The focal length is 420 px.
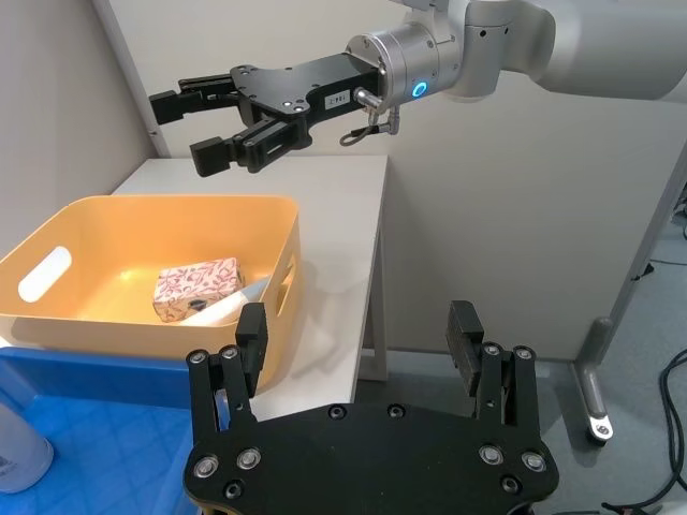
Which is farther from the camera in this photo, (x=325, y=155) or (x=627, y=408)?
(x=627, y=408)

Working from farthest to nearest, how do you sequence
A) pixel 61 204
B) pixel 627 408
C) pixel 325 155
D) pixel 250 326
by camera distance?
pixel 627 408 → pixel 325 155 → pixel 61 204 → pixel 250 326

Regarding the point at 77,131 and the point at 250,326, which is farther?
the point at 77,131

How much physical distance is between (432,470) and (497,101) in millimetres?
729

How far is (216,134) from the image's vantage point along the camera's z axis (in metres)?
0.82

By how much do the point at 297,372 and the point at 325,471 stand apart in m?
0.35

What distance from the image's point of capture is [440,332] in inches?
45.05

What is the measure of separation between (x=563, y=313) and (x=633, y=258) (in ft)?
0.70

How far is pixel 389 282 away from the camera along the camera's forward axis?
103.8 centimetres

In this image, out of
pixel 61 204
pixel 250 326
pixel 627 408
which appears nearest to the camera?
pixel 250 326

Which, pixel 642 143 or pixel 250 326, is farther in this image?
pixel 642 143

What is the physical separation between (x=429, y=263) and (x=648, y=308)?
101.2 cm

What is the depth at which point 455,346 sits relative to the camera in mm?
167

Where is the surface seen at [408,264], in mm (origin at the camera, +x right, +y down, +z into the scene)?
(154, 14, 990)

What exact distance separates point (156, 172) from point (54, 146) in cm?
20.9

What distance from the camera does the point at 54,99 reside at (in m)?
0.62

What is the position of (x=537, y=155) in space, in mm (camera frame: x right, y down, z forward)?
(356, -189, 767)

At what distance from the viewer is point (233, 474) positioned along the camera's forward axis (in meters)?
0.10

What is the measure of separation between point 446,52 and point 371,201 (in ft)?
1.29

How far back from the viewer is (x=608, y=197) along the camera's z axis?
0.81 metres

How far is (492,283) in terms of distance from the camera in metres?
1.00

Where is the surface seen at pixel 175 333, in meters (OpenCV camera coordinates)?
(-0.139, 0.062, 0.349)

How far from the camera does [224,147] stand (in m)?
0.25
